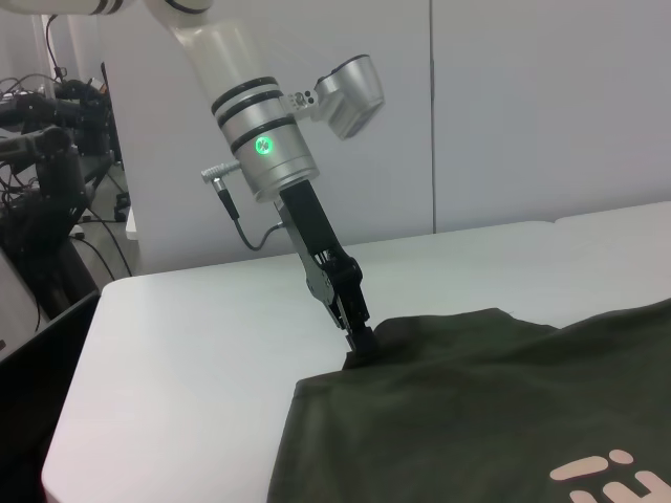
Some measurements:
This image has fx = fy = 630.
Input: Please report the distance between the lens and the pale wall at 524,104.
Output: 86.4 centimeters
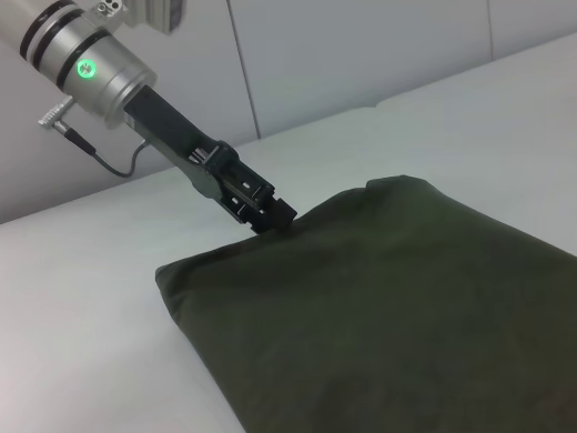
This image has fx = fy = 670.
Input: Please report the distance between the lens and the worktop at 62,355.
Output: 48.3 centimeters
